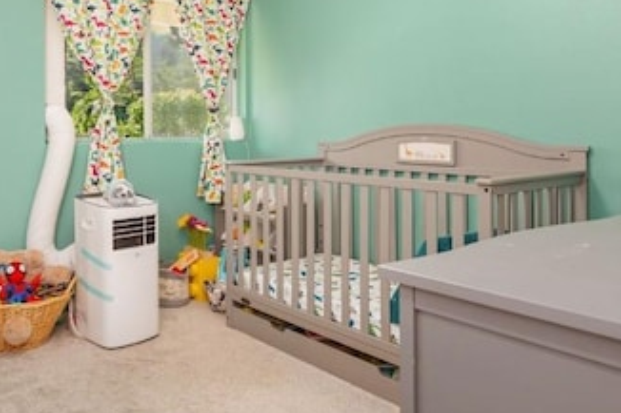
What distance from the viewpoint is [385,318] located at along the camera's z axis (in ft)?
7.26

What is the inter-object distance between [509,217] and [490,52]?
95 centimetres

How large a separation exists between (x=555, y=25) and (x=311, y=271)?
1493 millimetres

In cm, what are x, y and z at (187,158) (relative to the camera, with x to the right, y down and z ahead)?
(-84, -32, 346)

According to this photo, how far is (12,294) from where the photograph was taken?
237 cm

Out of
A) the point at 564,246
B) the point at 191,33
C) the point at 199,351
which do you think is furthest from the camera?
the point at 191,33

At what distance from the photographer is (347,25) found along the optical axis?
3.16m

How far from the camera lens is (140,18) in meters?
3.00

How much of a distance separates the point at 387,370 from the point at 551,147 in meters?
1.16

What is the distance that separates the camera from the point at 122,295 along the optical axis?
2.47 m

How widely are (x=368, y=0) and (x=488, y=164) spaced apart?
1.14 meters

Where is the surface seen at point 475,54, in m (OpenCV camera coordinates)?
(0.77, -0.75, 2.69)

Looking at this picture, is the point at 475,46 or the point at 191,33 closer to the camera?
the point at 475,46

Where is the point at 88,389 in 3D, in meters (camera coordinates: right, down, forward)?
(-0.90, 0.73, 2.08)

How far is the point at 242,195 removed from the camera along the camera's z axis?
281 centimetres

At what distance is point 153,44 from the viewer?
3325 mm

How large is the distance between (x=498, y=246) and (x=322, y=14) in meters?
2.55

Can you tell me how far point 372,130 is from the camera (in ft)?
10.2

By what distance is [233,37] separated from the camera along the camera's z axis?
3561mm

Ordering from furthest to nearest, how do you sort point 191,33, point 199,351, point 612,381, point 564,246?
point 191,33 > point 199,351 > point 564,246 > point 612,381

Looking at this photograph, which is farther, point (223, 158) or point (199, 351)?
point (223, 158)

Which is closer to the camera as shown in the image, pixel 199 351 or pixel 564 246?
pixel 564 246

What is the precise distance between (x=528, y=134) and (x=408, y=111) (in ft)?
2.00
